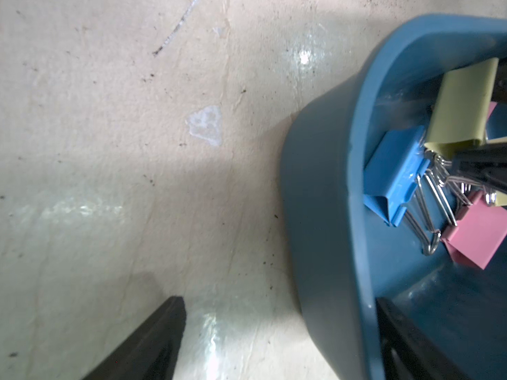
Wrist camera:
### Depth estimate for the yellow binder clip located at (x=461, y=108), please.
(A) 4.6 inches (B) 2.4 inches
(A) 4.6 inches

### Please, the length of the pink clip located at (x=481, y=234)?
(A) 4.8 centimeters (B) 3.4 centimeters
(A) 4.8 centimeters

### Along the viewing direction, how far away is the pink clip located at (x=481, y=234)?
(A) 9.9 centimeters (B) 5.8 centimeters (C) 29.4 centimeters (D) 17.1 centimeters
(D) 17.1 centimeters

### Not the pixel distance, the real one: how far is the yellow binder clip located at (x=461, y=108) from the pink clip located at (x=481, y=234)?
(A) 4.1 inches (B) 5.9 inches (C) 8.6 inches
(A) 4.1 inches

